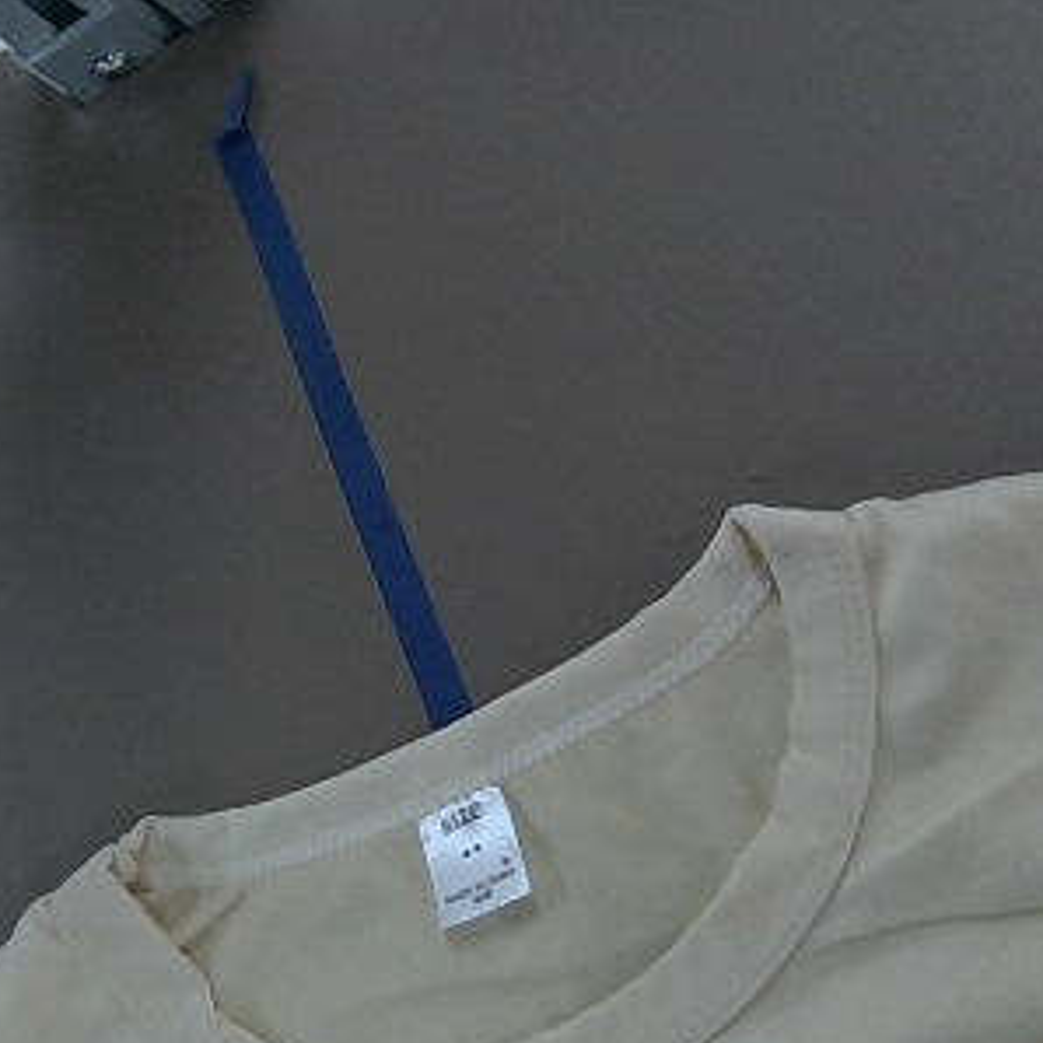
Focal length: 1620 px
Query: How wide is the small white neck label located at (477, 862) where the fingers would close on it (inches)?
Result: ~0.8 inches
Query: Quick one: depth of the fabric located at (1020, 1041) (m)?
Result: ~0.286 meters
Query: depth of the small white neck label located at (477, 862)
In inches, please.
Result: ~13.0 inches
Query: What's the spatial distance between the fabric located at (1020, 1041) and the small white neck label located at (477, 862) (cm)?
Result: ~11.0 centimeters
